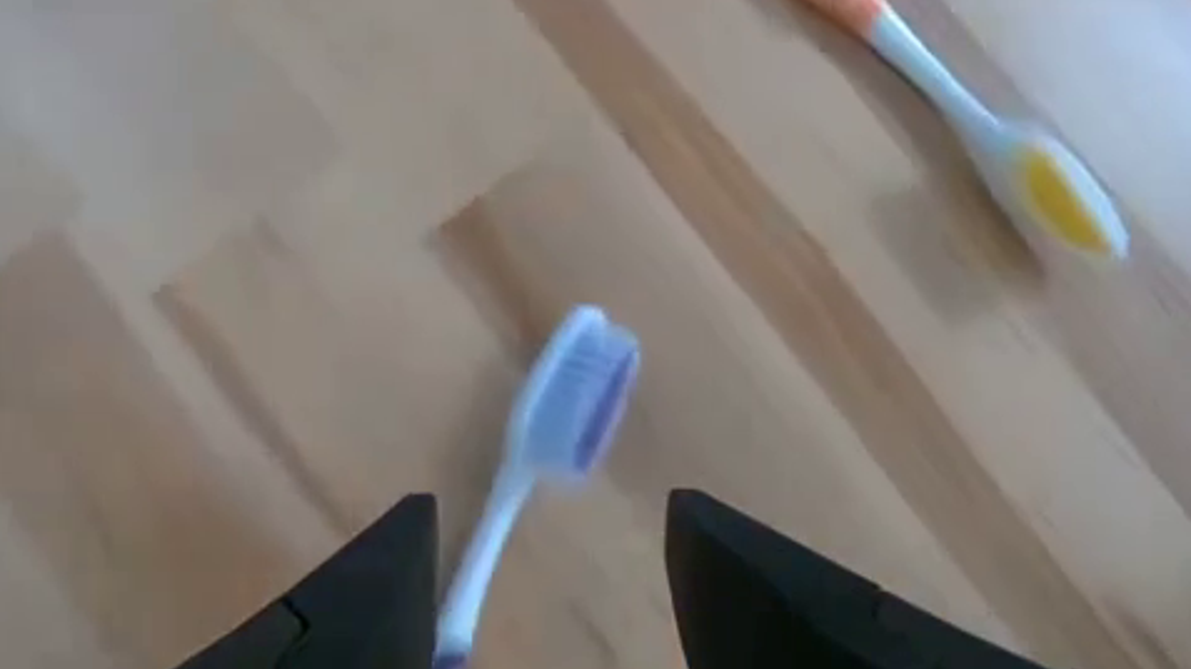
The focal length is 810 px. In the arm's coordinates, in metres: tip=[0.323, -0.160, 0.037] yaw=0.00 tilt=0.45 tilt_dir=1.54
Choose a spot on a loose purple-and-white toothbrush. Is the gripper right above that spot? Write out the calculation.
Loose purple-and-white toothbrush: at (560, 408)
Where the gripper would land: (543, 501)
Offset right in the image ≈ 0.003 m
Offset up in the image ≈ 0.017 m
Image right, in the arm's axes = (cos(yaw), sin(yaw)) = (cos(0.00), sin(0.00)) = (1.000, 0.000)
Image up, in the arm's axes = (-sin(yaw), cos(yaw)) = (0.000, 1.000)
Move = offset right × image right + offset up × image up = 0.003 × (1.000, 0.000) + 0.017 × (0.000, 1.000) = (0.003, 0.017) m
Target = tip + move = (0.323, -0.160) + (0.003, 0.017) = (0.326, -0.143) m
Length of the move = √(0.003² + 0.017²) = 0.017 m
Lined up (within 0.02 m)? 0.017 < 0.02, so yes
